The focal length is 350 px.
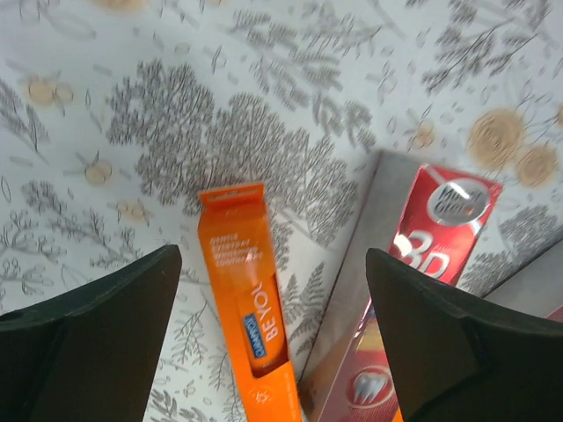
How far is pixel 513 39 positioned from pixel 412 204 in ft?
0.403

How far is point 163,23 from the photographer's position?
0.172m

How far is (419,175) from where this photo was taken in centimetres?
17.6

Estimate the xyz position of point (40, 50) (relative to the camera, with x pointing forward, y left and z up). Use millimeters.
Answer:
(167, 115, 80)

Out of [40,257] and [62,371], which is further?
[40,257]

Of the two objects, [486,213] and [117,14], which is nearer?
[117,14]

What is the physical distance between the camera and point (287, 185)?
0.210m

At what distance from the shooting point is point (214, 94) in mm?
187

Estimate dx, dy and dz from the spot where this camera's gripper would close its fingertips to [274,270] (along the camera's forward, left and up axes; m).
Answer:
(0.044, -0.002, -0.013)

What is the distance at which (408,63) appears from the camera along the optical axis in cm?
19.8

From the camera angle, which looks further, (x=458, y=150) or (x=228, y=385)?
(x=228, y=385)

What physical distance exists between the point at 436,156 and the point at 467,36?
70 mm

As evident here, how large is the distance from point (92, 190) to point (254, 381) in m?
0.148

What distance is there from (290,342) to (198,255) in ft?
0.314

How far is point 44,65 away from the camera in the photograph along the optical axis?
0.557 feet

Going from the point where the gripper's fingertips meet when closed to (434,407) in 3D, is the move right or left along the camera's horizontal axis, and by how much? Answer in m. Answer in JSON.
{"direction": "right", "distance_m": 0.042}

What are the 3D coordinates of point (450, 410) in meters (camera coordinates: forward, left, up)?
(0.079, -0.041, -0.045)

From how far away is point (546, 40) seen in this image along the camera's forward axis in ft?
0.678

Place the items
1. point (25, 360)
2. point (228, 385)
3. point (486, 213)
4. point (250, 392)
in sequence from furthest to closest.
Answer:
point (228, 385) > point (250, 392) > point (486, 213) > point (25, 360)

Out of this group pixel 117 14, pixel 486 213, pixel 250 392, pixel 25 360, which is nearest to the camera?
pixel 25 360

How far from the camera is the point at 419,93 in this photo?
205 mm

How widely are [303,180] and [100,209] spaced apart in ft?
0.392

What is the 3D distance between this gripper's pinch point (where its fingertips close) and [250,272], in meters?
0.042

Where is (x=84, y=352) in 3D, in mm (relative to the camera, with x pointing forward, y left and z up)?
(78, 44, -32)

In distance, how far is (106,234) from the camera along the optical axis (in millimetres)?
202

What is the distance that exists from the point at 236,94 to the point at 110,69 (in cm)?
6.5

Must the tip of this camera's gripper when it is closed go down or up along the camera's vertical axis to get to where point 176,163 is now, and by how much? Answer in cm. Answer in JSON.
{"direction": "up", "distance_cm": 4.6}
